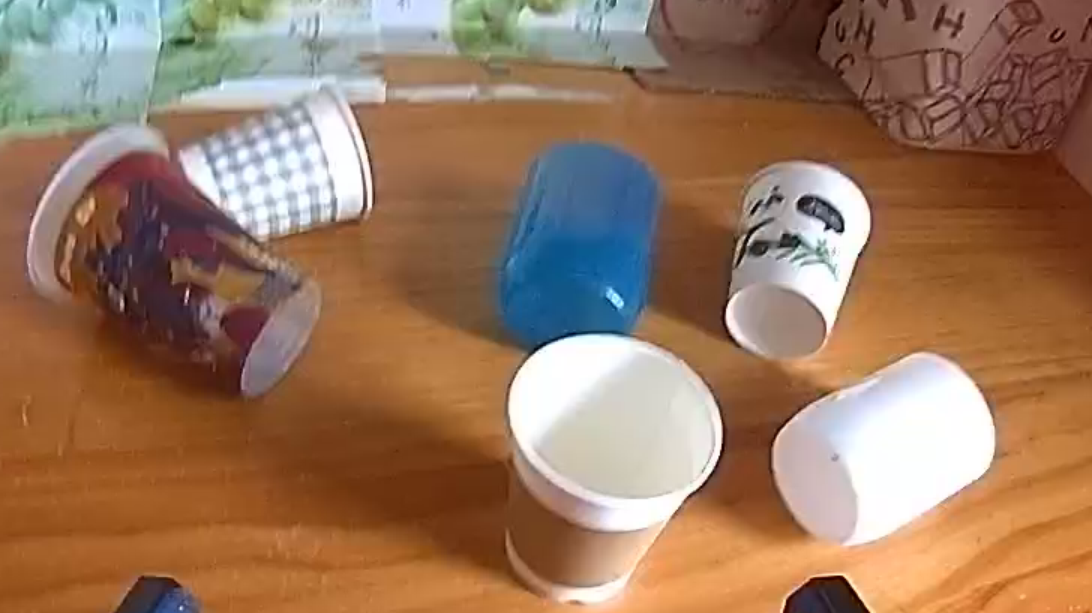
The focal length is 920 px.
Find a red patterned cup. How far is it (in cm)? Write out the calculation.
Position in the image: (125, 236)
Opposite edges: (138, 338), (210, 199)
Apparent size = √((210 - 138)² + (338 - 199)²) = 157 px
Actual size ≈ 6.6 cm
Distance = focal length · actual size / apparent size = 920 · 6.6 / 157 = 38.7 cm
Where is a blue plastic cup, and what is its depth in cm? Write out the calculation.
Position in the image: (575, 263)
Opposite edges: (507, 238), (651, 256)
Apparent size = √((651 - 507)² + (256 - 238)²) = 145 px
Actual size ≈ 6.7 cm
Distance = focal length · actual size / apparent size = 920 · 6.7 / 145 = 42.5 cm
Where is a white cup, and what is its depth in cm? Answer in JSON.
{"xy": [893, 445], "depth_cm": 35.0}
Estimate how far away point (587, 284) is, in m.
0.398
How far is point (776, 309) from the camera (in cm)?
42.7
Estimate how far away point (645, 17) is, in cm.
67.7
